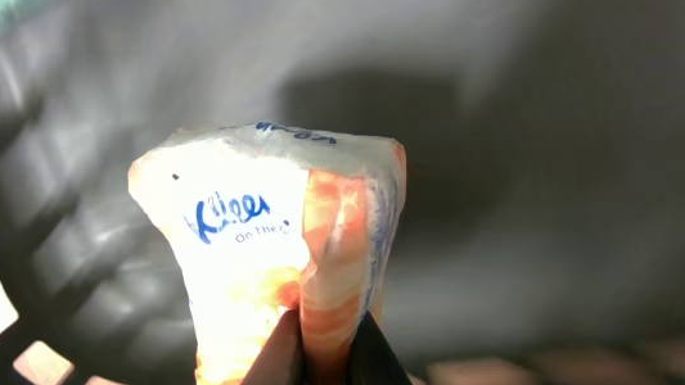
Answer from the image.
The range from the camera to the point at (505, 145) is 0.141 meters.
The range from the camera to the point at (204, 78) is 0.134 meters.
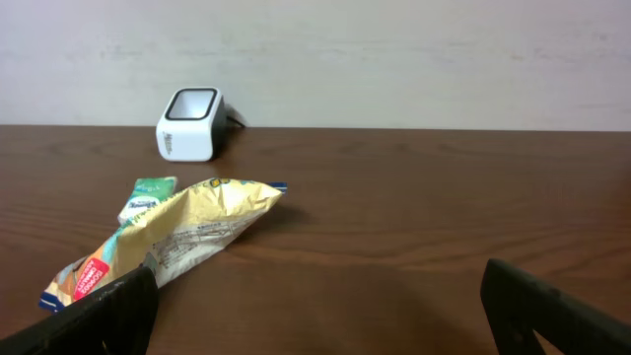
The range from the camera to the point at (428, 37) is 0.522 meters.
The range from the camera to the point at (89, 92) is 0.618 meters.
